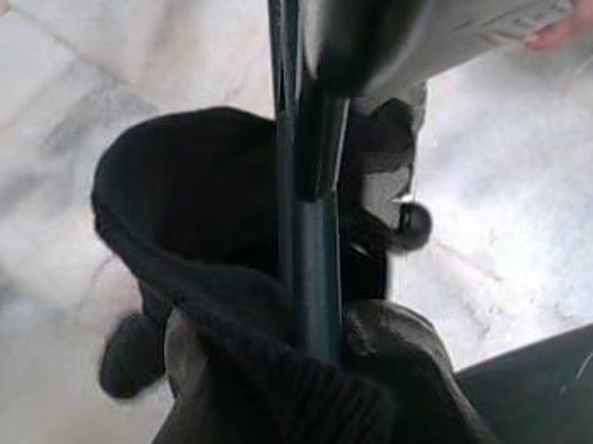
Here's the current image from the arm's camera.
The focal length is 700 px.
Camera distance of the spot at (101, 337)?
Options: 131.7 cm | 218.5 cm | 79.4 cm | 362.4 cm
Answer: 79.4 cm
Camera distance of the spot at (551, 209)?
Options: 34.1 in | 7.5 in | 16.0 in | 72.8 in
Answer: 34.1 in
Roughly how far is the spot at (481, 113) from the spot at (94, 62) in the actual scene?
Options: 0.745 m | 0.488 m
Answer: 0.488 m
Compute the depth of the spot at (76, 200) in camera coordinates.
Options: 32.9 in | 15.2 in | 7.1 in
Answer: 32.9 in
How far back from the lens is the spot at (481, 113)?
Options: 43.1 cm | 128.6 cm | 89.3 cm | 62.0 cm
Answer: 89.3 cm
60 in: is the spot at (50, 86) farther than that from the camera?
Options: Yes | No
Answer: No
